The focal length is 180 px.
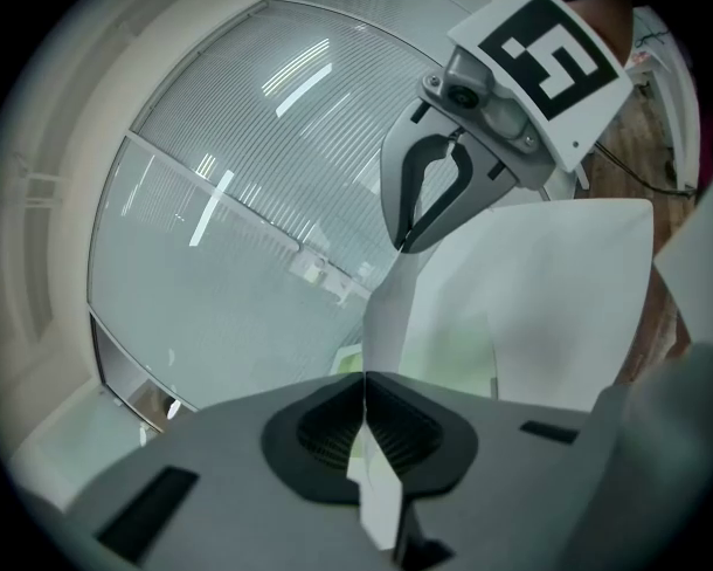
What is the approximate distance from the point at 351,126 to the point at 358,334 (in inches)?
25.90

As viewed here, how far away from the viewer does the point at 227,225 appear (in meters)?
0.453

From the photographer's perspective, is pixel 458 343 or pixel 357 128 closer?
pixel 458 343

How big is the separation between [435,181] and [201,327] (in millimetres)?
936

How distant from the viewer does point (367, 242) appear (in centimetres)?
51.4

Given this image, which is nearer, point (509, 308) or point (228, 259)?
point (509, 308)

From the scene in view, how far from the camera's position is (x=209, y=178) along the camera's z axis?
0.404m

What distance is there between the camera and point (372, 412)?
0.096m

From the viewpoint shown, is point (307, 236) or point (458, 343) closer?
point (458, 343)

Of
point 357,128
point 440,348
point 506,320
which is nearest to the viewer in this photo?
point 506,320

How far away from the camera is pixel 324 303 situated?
0.548 meters

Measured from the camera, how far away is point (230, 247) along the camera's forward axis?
471 millimetres

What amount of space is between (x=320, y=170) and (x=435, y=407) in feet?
1.841

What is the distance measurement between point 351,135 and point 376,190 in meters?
0.188

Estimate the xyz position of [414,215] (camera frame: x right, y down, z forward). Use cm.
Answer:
(4.8, -5.9, 13.9)

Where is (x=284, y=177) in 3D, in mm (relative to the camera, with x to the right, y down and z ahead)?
(-206, -310, 443)

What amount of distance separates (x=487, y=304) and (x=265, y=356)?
2.180 feet

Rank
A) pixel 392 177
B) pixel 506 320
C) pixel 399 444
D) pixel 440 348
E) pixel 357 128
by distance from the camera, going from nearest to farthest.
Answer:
pixel 399 444 → pixel 392 177 → pixel 506 320 → pixel 440 348 → pixel 357 128

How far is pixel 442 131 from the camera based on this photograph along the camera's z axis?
3.45 inches

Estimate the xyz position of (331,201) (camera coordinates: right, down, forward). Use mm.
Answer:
(-72, -240, 477)

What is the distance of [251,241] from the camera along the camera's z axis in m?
0.476

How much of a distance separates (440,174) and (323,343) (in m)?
0.677

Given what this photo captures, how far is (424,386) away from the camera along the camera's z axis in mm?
84
